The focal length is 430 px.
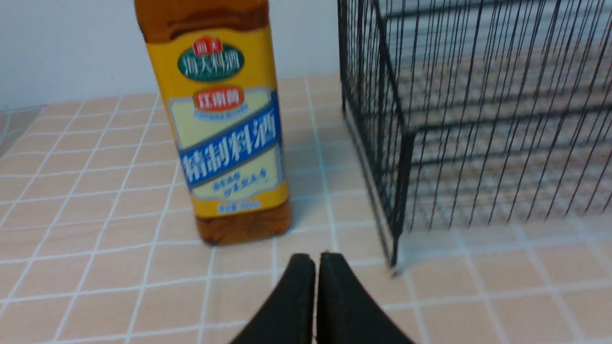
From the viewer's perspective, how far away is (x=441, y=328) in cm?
30.1

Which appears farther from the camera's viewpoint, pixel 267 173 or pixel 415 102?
pixel 415 102

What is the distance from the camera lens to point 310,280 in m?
0.098

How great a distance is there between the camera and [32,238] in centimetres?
39.0

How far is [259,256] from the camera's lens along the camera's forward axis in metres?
0.359

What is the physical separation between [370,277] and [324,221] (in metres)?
0.071

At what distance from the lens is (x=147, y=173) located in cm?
45.8

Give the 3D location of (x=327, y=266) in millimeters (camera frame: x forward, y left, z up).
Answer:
(105, -5, -22)

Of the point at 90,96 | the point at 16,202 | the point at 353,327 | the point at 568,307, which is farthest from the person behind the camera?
the point at 90,96

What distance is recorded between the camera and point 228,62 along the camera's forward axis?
0.849ft

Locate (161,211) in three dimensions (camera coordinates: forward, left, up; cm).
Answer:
(40.9, 13.8, -3.2)

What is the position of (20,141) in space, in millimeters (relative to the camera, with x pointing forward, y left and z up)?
(524, 347, 43)

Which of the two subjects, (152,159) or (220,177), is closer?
(220,177)

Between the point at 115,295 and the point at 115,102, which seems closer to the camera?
the point at 115,295

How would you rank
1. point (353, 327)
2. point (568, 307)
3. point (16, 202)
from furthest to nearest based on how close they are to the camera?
point (16, 202)
point (568, 307)
point (353, 327)

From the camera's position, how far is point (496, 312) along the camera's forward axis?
30.8 centimetres

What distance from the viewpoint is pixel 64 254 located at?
0.371m

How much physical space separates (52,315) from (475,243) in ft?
1.093

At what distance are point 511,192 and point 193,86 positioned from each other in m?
0.299

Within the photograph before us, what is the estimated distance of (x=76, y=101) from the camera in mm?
596

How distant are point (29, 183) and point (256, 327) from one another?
0.472 metres

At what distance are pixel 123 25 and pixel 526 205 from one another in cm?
50.0

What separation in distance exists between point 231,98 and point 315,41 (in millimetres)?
346
